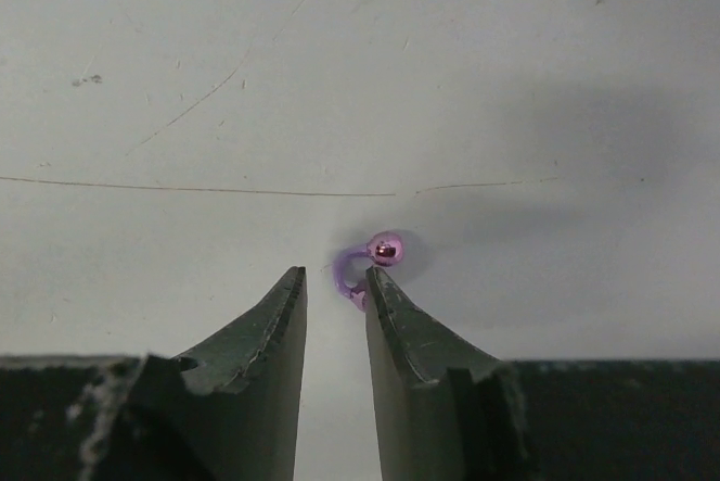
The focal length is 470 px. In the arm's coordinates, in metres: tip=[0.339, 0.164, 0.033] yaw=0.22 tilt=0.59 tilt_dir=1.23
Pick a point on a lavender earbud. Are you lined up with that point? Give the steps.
Lavender earbud: at (382, 250)
Spot straight below the gripper: (316, 249)
Gap right in the image ≈ 0.025 m
Gap up in the image ≈ -0.004 m
Image right, in the arm's axes = (cos(yaw), sin(yaw)) = (cos(0.22), sin(0.22)) = (0.976, 0.218)
Image up, in the arm's axes = (-sin(yaw), cos(yaw)) = (-0.218, 0.976)
Move = gap right × image right + gap up × image up = 0.025 × (0.976, 0.218) + (-0.004) × (-0.218, 0.976) = (0.025, 0.002) m
Target = tip + move = (0.339, 0.164) + (0.025, 0.002) = (0.364, 0.166) m
Distance to move = √(0.025² + 0.002²) = 0.025 m
Lined up (within 0.02 m)? 0.025 ≥ 0.02, so no
